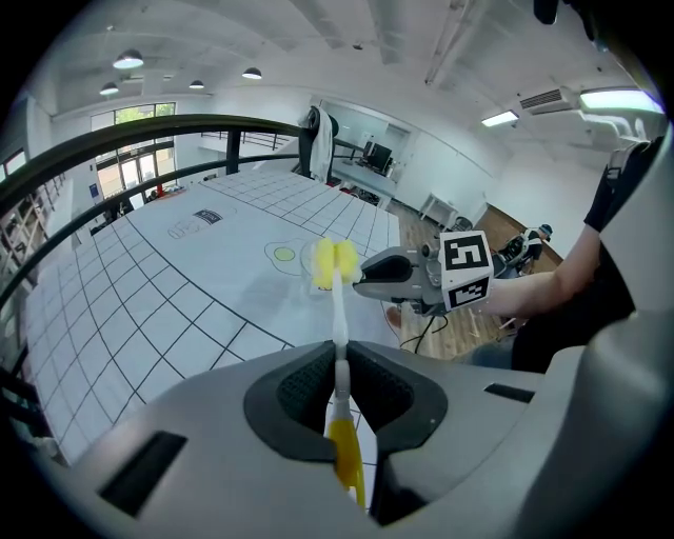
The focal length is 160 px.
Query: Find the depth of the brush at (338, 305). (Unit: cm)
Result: Its depth is about 12.6 centimetres.
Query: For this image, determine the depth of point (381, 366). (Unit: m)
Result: Approximately 0.072 metres.
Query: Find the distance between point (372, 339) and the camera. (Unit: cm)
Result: 26.2 centimetres from the camera.
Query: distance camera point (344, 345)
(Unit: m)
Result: Close to 0.103 metres.
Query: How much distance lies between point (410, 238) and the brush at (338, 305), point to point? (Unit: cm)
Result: That's roughly 261.3 centimetres.
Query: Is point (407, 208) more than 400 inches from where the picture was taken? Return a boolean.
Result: False
